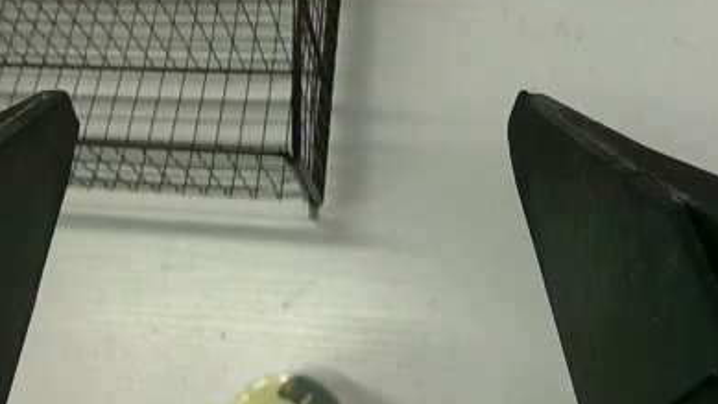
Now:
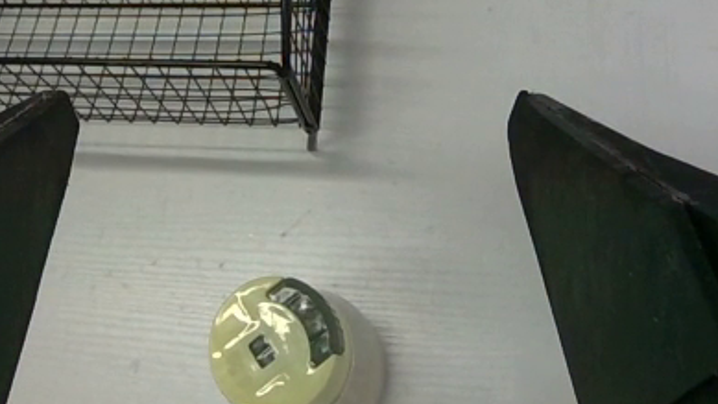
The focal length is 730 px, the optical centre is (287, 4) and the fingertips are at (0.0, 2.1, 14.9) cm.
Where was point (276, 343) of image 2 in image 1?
out of view
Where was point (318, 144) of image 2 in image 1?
[321, 213]
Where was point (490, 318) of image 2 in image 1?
[491, 393]
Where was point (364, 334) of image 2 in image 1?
out of view
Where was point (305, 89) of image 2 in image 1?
[309, 162]
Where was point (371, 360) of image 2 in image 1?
out of view
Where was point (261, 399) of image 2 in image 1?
out of view
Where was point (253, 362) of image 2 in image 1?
out of view
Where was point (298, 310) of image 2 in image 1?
out of view
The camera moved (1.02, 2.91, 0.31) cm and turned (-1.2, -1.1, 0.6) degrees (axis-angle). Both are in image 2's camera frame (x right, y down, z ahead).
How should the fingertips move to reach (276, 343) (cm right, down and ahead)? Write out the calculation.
Same point in image 1: out of view, so can't triangulate
Depth by eye ≈ 25.2 cm
Right of the camera = (x − centre x) × depth / focal length = (276 − 287) × 25.2 / 730 = -0.4 cm
Down from the camera = (y − centre y) × depth / focal length = (343 − 4) × 25.2 / 730 = 11.7 cm
Offset = (right, down, depth) − fingertips = (-0.4, 11.7, 25.2) − (0.0, 2.1, 14.9) = (-0.4, 9.6, 10.3) cm
Between the fingers? no
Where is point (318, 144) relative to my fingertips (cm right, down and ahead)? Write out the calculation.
Same point in image 1: (321, 213)
Lens distortion: small
Corrected for the turn = (321, 213) rotated by (1.2, 1.1, -0.6) degrees = (337, 196)
Shift in y = 196 − 144 = 52 px
Pixels from centre = 196 − 4 = 192 px
Depth = (focal length × move down − pixels from centre × move ahead) / shift = (730 × 2.91 − 192 × 0.31) / 52 = (2124.3 − 59.52) / 52 = 2064.78 / 52 = 39.7 cm
Right of the camera = (x − centre x) × depth / focal length = (318 − 287) × 39.7 / 730 = 1.7 cm
Down from the camera = (y − centre y) × depth / focal length = (144 − 4) × 39.7 / 730 = 7.6 cm
Offset = (right, down, depth) − fingertips = (1.7, 7.6, 39.7) − (0.0, 2.1, 14.9) = (1.7, 5.5, 24.8) cm
Between the fingers? no
